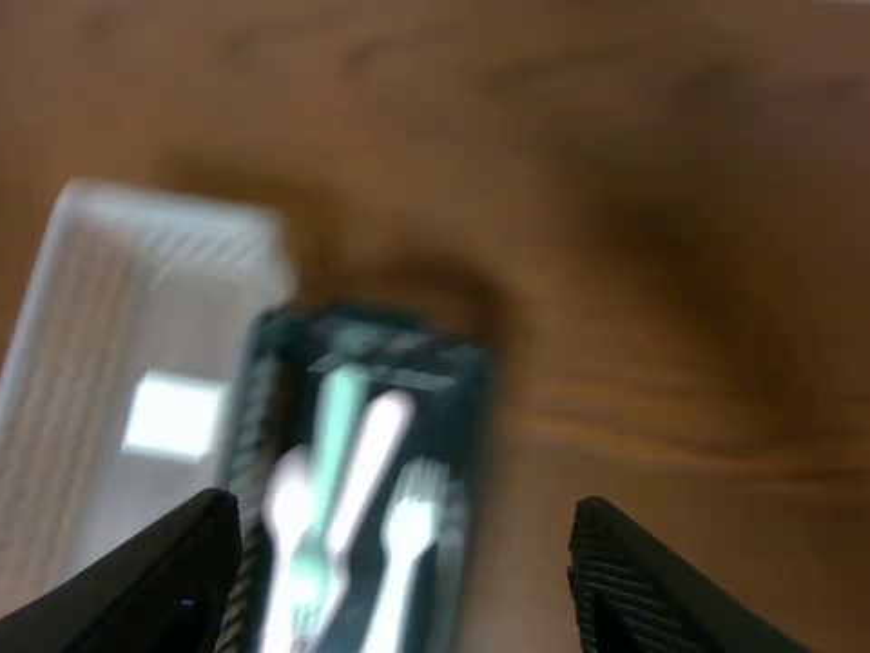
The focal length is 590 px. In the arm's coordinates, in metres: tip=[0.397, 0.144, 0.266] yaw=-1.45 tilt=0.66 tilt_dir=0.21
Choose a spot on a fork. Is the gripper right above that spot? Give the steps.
Fork: at (419, 488)
Where the gripper would land: (433, 480)
Gap right in the image ~ -0.009 m
Gap up in the image ~ -0.005 m
Image right, in the arm's axes = (cos(yaw), sin(yaw)) = (cos(-1.45), sin(-1.45)) = (0.121, -0.993)
Image up, in the arm's axes = (-sin(yaw), cos(yaw)) = (0.993, 0.121)
Move = gap right * image right + gap up * image up = -0.009 * (0.121, -0.993) + (-0.005) * (0.993, 0.121) = (-0.006, 0.008) m
New position = tip + move = (0.397, 0.144) + (-0.006, 0.008) = (0.391, 0.152) m
Length of the move = sqrt((-0.006)**2 + 0.008**2) = 0.010 m
Lined up (within 0.02 m)? 0.010 < 0.02, so yes
